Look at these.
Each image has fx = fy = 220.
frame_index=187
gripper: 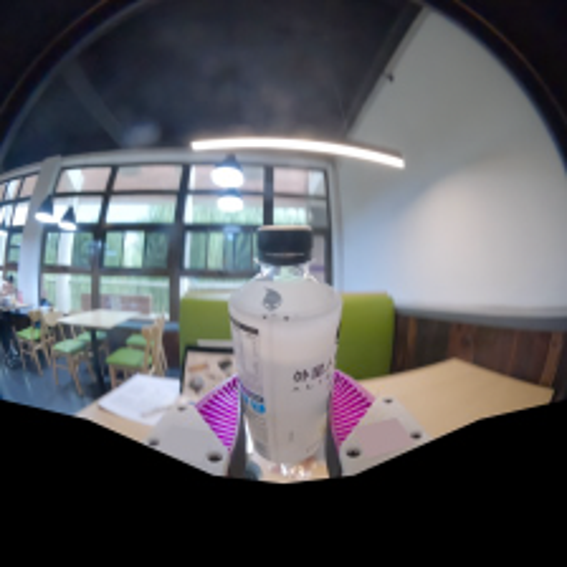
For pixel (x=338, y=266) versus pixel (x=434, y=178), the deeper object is pixel (x=338, y=266).
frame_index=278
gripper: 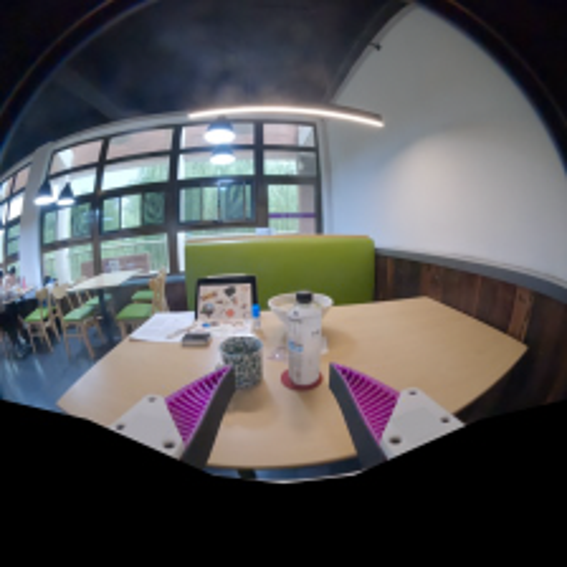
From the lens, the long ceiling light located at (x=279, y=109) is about 0.99 m away.
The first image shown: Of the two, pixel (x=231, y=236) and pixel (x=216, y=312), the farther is pixel (x=231, y=236).
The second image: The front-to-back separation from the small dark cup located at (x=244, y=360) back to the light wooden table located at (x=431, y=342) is 0.14 m.
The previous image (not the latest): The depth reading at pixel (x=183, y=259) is 2.89 m.
